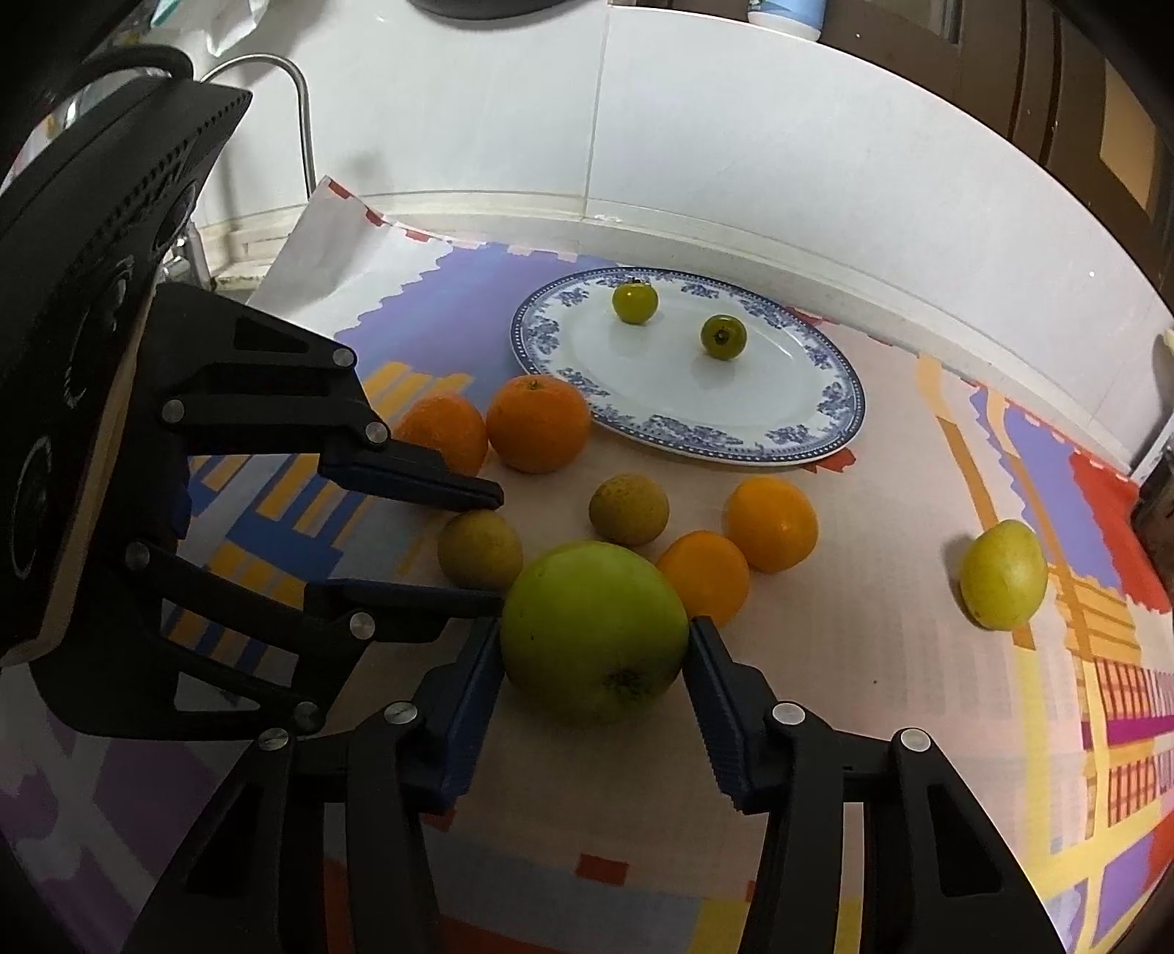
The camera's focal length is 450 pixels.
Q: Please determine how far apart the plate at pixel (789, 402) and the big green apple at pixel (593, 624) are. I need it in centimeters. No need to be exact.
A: 20
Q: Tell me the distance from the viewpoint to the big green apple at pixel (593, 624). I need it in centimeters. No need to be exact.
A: 10
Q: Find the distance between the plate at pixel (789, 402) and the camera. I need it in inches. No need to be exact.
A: 9
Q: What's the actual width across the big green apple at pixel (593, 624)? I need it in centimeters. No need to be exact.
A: 5
